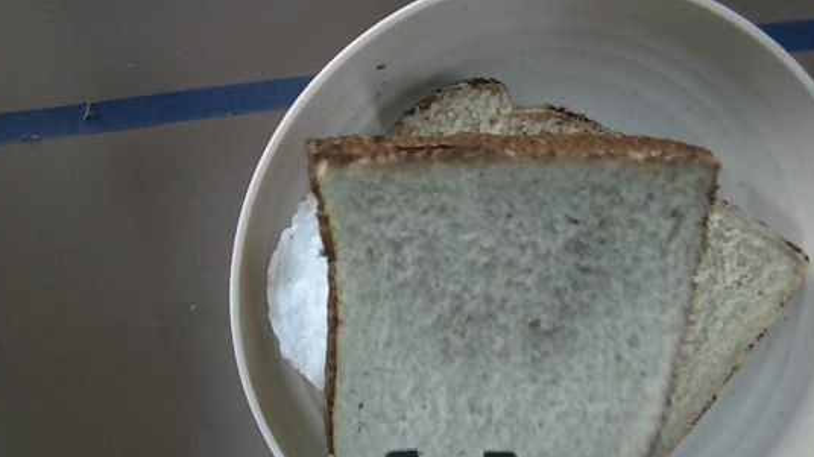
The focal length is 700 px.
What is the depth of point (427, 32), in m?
0.208
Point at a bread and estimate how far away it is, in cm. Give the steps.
Position in the image: (507, 310)
Opposite edges: (329, 357), (678, 348)
Apparent size = √((678 − 329)² + (357 − 348)²) = 349 px
Actual size ≈ 10.7 cm
Distance = focal length × actual size ÷ apparent size = 700 × 10.7 ÷ 349 = 21.5 cm
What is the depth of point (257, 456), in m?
0.249
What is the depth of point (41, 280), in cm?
24.0
